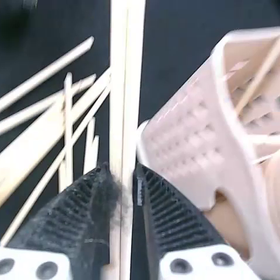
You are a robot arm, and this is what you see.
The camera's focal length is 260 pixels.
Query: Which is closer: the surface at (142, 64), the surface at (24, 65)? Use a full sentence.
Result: Between the surface at (24, 65) and the surface at (142, 64), the nearer to the camera turns out to be the surface at (24, 65).
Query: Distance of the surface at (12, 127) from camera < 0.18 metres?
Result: No
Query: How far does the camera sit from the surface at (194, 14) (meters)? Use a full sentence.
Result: Along the camera's viewing axis, the surface at (194, 14) is 0.360 metres out.
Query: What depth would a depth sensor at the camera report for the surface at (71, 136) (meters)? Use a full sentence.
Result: From the viewpoint of this photo, the surface at (71, 136) is 0.269 metres away.
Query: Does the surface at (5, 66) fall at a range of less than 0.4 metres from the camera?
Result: Yes
